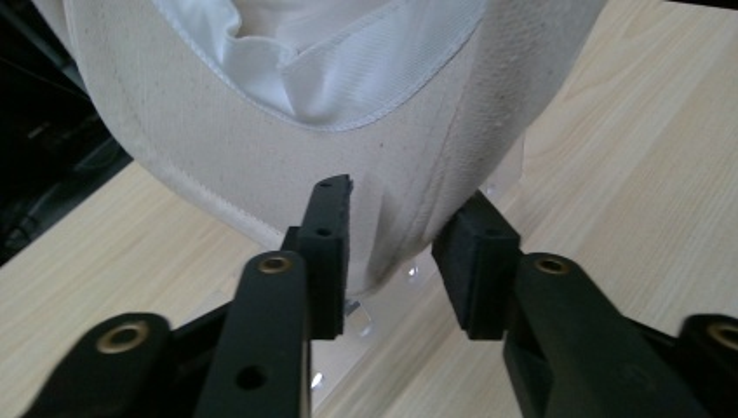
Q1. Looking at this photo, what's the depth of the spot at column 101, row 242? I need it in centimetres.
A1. 35.7 centimetres

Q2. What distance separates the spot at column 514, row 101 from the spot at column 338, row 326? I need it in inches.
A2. 2.4 inches

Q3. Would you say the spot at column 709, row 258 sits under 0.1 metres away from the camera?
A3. No

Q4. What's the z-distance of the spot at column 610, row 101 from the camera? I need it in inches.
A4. 11.4 inches

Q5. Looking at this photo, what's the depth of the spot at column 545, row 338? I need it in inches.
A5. 2.5 inches

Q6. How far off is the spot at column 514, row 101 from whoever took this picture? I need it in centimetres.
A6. 7.5 centimetres

